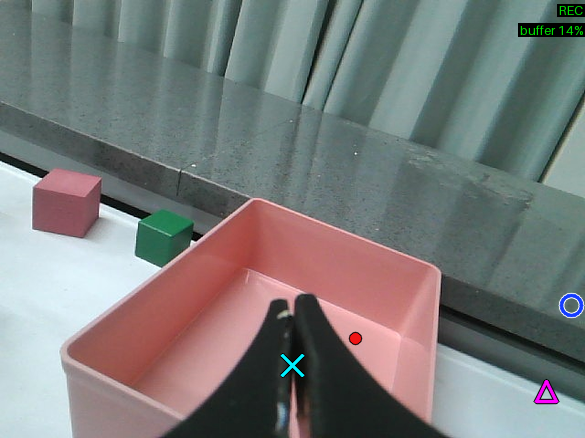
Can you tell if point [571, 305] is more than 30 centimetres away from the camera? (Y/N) Y
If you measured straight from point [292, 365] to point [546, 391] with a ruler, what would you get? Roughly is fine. 57 centimetres
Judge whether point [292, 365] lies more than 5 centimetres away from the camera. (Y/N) Y
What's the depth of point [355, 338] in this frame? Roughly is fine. 52 centimetres
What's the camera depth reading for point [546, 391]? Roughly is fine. 53 centimetres
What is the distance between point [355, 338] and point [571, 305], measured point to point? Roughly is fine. 26 centimetres
